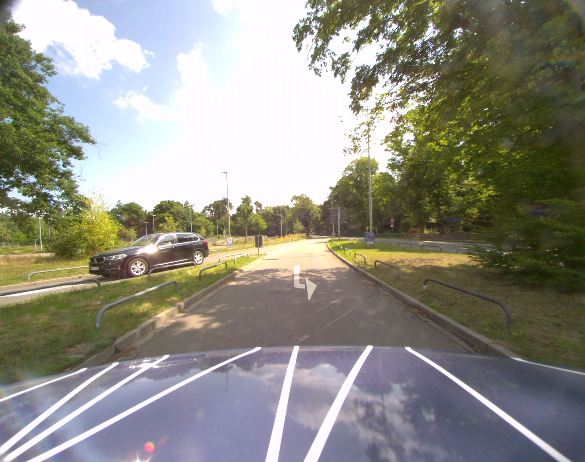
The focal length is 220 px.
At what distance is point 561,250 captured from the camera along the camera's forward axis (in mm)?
3865

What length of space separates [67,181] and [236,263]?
17.4m

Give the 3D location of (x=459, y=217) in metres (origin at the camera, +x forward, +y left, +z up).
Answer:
(26.71, -20.92, 1.66)

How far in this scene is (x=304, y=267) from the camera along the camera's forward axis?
395 inches

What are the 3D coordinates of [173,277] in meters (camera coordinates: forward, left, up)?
(7.50, 4.05, -1.61)

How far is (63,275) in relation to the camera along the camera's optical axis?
9.76 m

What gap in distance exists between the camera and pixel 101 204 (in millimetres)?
15705

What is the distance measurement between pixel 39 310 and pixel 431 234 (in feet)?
115

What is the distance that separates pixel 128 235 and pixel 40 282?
6878 centimetres

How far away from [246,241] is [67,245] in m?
19.9

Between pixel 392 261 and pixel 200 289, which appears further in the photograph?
pixel 392 261

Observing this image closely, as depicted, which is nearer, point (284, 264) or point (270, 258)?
point (284, 264)

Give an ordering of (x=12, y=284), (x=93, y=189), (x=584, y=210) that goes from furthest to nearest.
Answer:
(x=93, y=189) → (x=12, y=284) → (x=584, y=210)

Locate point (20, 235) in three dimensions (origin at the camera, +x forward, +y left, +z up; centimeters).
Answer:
(6387, 7764, -155)

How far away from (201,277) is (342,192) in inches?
2326

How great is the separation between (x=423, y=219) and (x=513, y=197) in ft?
115

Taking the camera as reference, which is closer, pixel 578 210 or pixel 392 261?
pixel 578 210

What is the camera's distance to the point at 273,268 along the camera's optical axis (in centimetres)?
996

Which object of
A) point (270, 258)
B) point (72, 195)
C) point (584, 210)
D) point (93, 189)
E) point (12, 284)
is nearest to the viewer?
point (584, 210)

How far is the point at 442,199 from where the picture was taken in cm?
2961

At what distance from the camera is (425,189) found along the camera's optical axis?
29.6 meters

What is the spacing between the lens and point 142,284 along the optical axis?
6624mm

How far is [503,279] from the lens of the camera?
209 inches
